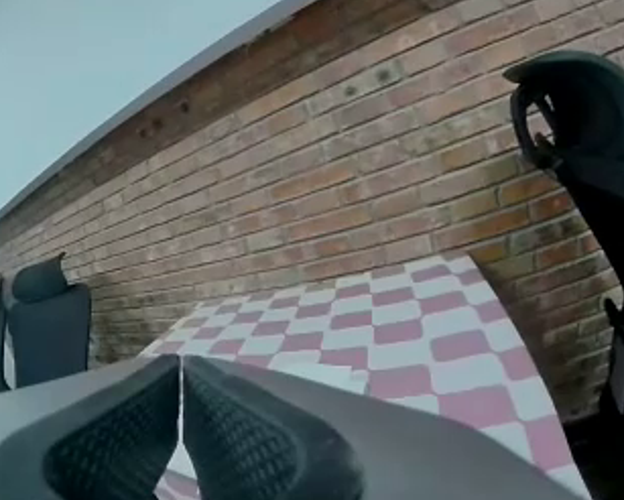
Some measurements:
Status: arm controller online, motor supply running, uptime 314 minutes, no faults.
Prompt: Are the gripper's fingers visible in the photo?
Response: Yes, at the bottom.

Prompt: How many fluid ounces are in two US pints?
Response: 32 US fluid ounces

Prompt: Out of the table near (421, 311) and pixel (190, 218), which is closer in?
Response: The table near (421, 311)

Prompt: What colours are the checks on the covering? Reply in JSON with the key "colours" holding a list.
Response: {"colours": ["pink", "white"]}

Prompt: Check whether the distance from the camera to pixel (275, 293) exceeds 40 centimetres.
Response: Yes

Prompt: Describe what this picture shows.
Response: A wrist or gripper camera looks past two dark textured gripper fingers at a surface with a checkered covering, with a wall behind it and dark objects at the left and right.

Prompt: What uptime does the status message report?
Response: The reported uptime is 314 minutes.

